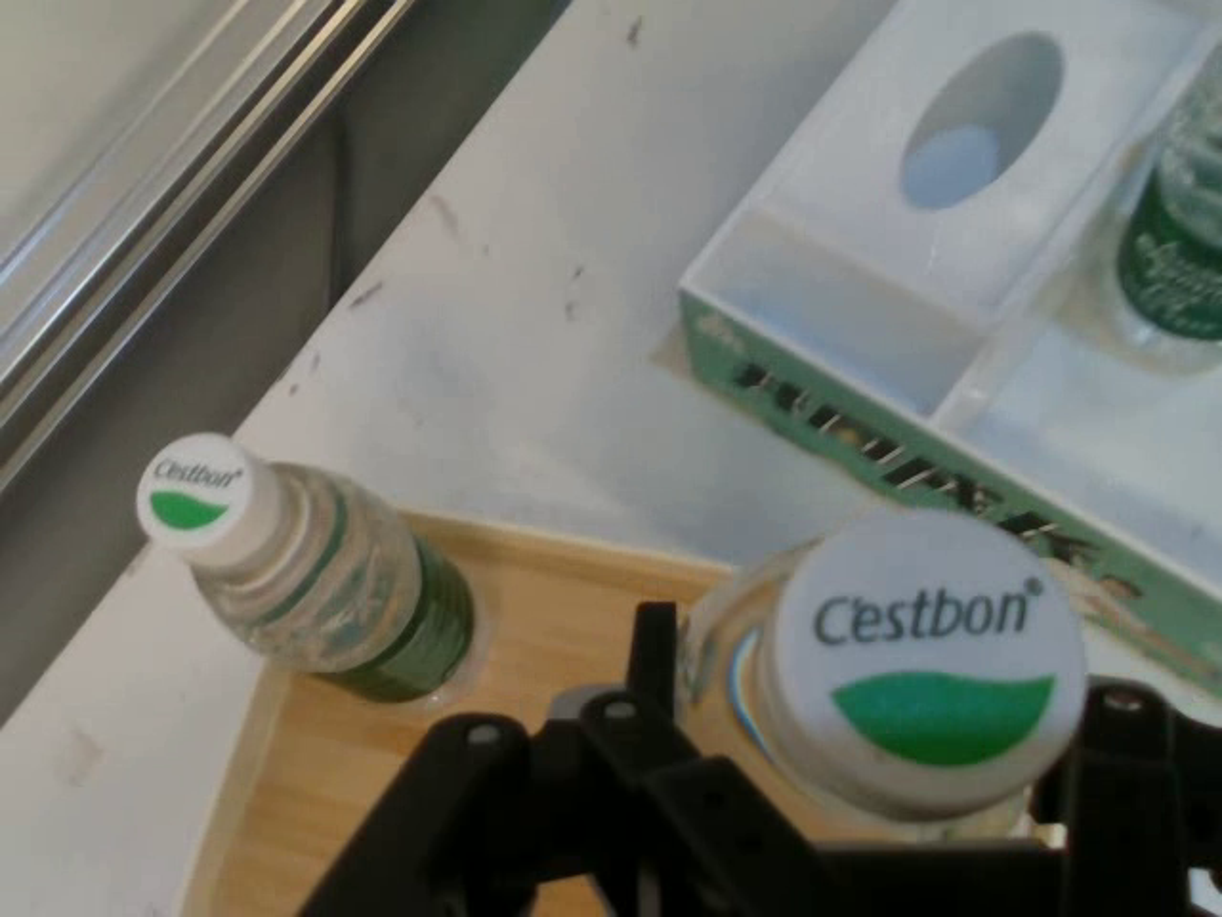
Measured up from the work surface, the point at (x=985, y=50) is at 0.071 metres.
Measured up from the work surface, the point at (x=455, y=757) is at 0.323 metres.
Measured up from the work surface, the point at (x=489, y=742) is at 0.320 metres.
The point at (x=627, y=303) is 0.000 metres above the work surface.
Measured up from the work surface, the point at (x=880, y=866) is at 0.329 metres.
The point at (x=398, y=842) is 0.336 metres above the work surface.
